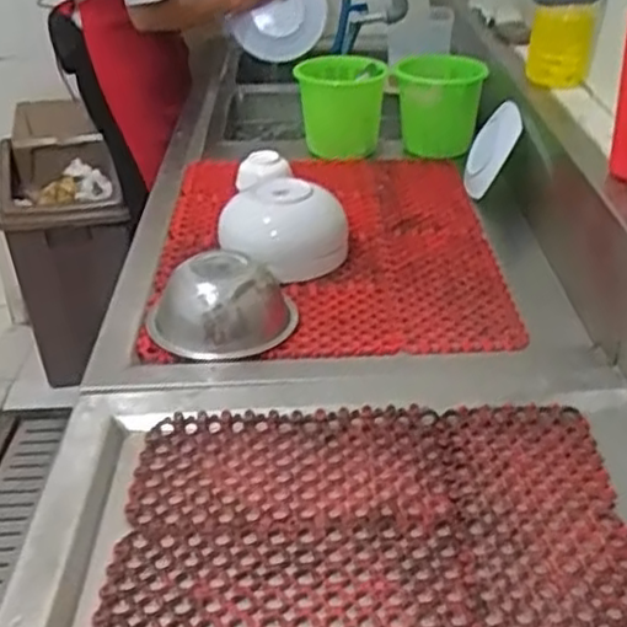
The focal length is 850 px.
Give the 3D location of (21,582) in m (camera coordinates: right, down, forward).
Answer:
(-0.227, 0.210, 0.683)

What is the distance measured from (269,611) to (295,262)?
0.538m

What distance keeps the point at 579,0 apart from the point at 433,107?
342mm

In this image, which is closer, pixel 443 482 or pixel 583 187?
pixel 443 482

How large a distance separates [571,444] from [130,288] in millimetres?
591

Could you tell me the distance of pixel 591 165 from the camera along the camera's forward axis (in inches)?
41.24

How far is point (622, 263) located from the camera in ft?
2.846

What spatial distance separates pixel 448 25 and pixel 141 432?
48.82 inches

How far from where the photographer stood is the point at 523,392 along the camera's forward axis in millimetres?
862

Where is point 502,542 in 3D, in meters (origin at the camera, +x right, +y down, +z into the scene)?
(0.158, 0.191, 0.704)

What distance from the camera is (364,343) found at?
982 mm

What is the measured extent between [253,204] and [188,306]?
0.212 metres

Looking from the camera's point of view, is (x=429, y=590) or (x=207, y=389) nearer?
(x=429, y=590)

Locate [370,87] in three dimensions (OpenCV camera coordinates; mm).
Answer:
(99, -387, 1454)

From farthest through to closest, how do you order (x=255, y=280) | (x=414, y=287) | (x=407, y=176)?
1. (x=407, y=176)
2. (x=414, y=287)
3. (x=255, y=280)

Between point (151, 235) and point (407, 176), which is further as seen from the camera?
point (407, 176)

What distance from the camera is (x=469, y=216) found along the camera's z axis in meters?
1.267

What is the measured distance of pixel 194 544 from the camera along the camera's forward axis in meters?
0.721

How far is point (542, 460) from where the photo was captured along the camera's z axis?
78.9 centimetres

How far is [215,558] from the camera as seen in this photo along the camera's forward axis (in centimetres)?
70.5

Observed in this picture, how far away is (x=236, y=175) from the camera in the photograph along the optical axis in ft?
4.479

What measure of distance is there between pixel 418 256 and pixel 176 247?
34.1 cm

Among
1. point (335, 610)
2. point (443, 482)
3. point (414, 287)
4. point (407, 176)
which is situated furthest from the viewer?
point (407, 176)
